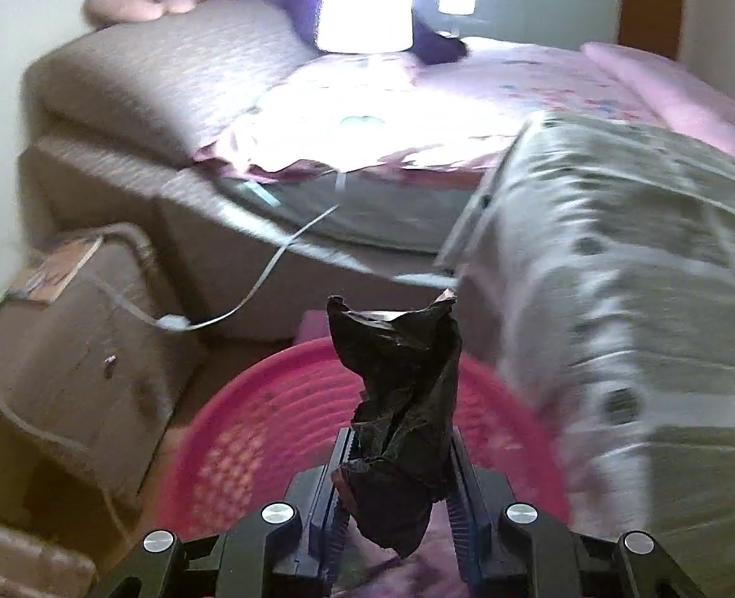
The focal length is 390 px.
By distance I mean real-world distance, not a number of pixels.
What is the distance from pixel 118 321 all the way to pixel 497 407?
0.721m

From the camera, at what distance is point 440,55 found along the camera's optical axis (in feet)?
4.063

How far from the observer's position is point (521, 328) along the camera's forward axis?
0.228m

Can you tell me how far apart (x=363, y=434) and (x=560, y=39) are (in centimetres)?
376.7

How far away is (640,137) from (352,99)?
72.0 centimetres

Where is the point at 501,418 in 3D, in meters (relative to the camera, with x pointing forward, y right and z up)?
(0.195, 0.072, -0.063)

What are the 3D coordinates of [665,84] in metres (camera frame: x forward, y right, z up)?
(0.786, 0.850, 0.678)

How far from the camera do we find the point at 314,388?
24.4 centimetres

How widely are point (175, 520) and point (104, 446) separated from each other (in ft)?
2.049

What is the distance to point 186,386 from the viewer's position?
0.901 meters

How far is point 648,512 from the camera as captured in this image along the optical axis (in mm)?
92

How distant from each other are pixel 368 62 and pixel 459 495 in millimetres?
1156

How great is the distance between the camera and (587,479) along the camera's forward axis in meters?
0.128

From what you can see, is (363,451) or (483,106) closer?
(363,451)

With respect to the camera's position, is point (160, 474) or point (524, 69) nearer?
point (160, 474)

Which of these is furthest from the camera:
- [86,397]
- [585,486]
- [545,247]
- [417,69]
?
[417,69]

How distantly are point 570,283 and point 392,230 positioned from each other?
542 mm

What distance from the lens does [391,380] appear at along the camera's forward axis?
10.1 centimetres

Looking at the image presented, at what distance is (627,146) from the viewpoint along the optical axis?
29.4cm

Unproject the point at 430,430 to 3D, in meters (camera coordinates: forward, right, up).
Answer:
(0.088, 0.015, -0.031)

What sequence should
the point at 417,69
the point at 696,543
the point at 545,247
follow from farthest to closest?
the point at 417,69
the point at 545,247
the point at 696,543

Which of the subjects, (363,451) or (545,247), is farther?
(545,247)

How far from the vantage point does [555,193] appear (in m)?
0.240
